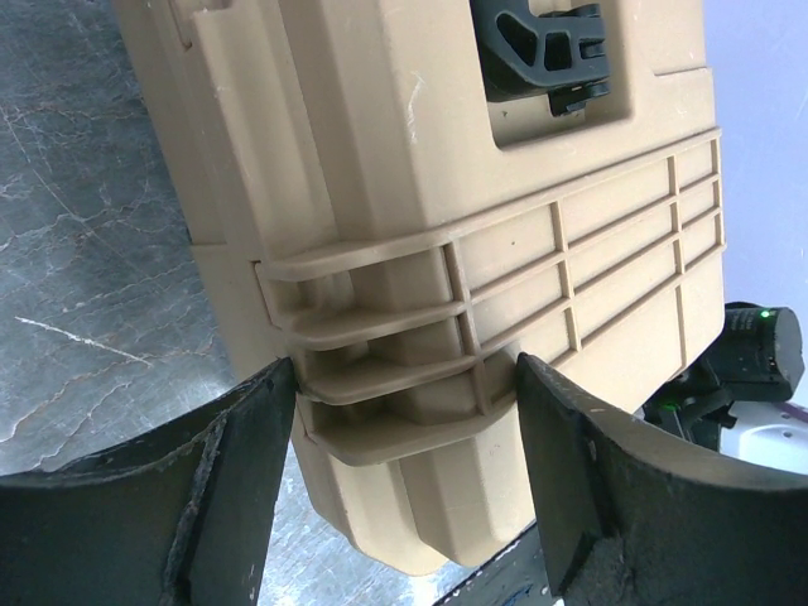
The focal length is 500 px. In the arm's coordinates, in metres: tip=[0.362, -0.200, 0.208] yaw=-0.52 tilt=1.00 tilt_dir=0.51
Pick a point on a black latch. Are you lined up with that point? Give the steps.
Black latch: at (551, 53)
Going straight down, the gripper lands at: (404, 369)
Error right in the picture ~ 0.044 m
Error up in the picture ~ 0.098 m
Picture right, in the arm's axes = (cos(yaw), sin(yaw)) = (cos(-0.52), sin(-0.52)) = (0.868, -0.497)
Picture up, in the arm's axes = (-sin(yaw), cos(yaw)) = (0.497, 0.868)
Move = error right * picture right + error up * picture up = 0.044 * (0.868, -0.497) + 0.098 * (0.497, 0.868) = (0.087, 0.063) m
New position = tip + move = (0.362, -0.200) + (0.087, 0.063) = (0.449, -0.137) m
Length of the move = sqrt(0.087**2 + 0.063**2) = 0.107 m
Lined up (within 0.02 m)? 0.107 >= 0.02, so no
